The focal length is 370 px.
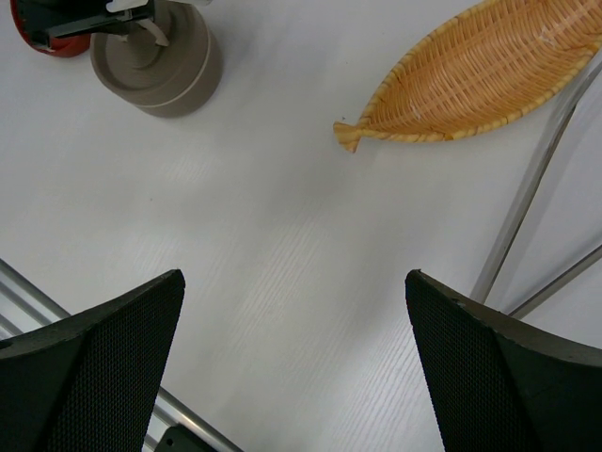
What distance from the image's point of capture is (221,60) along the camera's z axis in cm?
38.7

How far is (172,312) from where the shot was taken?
138 millimetres

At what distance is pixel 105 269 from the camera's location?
39.9 centimetres

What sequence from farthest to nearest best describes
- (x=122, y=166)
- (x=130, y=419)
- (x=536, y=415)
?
(x=122, y=166)
(x=130, y=419)
(x=536, y=415)

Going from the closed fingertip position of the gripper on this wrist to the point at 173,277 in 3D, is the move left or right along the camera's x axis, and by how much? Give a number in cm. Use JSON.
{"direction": "left", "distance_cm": 4.5}

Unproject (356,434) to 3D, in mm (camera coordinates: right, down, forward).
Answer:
(51, 186, 332)

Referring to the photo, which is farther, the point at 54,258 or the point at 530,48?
the point at 54,258

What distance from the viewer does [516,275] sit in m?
0.32

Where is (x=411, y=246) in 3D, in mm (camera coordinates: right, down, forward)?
(102, 16, 339)

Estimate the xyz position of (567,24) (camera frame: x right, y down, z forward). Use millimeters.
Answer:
(227, -174, 311)

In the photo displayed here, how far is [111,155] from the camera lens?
0.41 metres

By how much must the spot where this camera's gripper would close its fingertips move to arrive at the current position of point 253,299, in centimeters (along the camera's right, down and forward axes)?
(-4.3, 4.9, 21.4)

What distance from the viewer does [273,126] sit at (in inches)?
14.84

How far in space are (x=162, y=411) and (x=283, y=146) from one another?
0.29 metres

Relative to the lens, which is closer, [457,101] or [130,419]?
[130,419]

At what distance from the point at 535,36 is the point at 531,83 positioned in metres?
0.04

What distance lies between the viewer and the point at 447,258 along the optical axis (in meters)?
0.33

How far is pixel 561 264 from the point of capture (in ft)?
1.03

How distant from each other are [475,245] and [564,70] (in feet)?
0.53

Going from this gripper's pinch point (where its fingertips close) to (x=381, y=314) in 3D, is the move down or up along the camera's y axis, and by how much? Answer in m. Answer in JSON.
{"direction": "down", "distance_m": 0.058}

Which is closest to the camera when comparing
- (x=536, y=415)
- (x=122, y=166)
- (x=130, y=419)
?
(x=536, y=415)

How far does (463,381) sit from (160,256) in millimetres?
346

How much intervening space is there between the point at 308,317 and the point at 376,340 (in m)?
0.07

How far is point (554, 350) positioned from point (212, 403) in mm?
352

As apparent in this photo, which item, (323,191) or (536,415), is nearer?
(536,415)

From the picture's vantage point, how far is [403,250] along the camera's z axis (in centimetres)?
34.1

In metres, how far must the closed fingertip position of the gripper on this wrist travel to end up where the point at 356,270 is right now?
0.21
